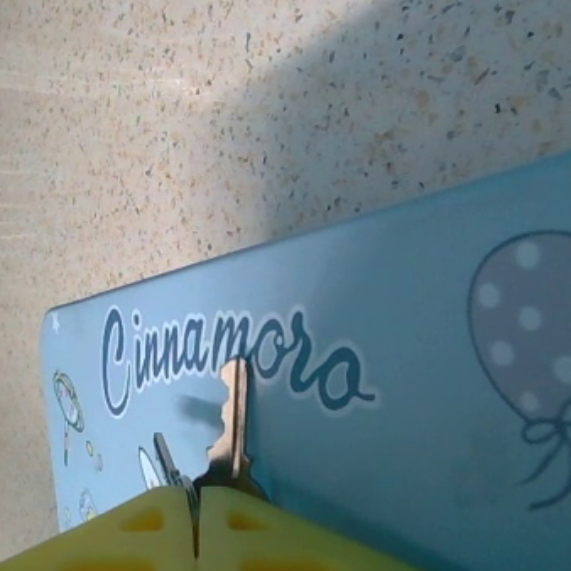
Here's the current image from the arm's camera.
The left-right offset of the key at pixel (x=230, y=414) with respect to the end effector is 0.2 inches right.
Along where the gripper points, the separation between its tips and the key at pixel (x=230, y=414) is 0.6 inches.
